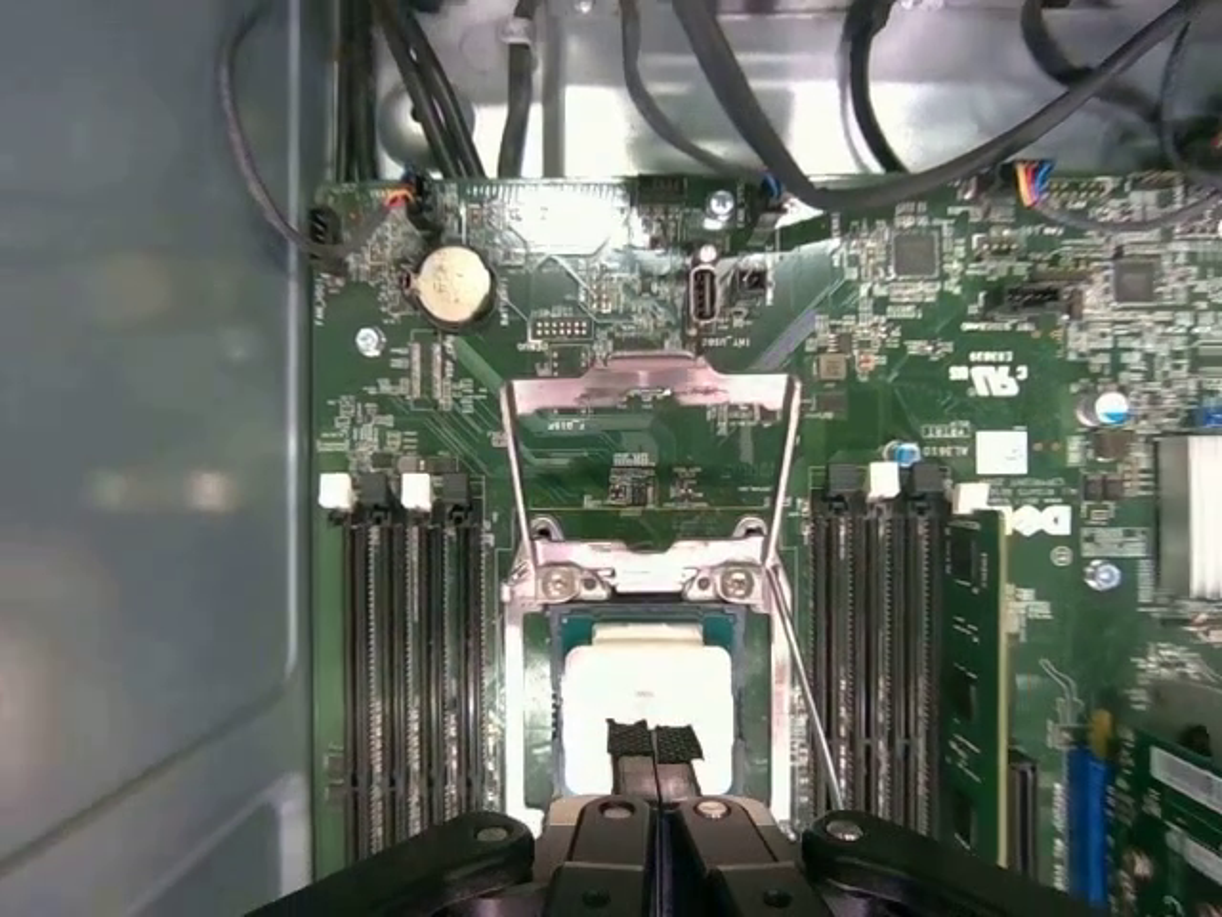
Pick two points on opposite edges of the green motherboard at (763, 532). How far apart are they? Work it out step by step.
True span ≈ 22.8 cm
Endpoints: (313, 526), (1160, 538)
Span in the image = √((1160 - 313)² + (538 - 526)²) = 847 px
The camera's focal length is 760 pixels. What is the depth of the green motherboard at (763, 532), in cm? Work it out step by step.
Distance = focal length · true span / span in the image = 760 · 22.8 / 847 = 20.5 cm
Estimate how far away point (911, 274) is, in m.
0.20
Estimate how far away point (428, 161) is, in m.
0.22
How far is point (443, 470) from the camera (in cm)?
20.5
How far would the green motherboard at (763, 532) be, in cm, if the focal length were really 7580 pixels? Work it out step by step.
Distance = focal length · true span / span in the image = 7580 · 22.8 / 847 = 204.0 cm
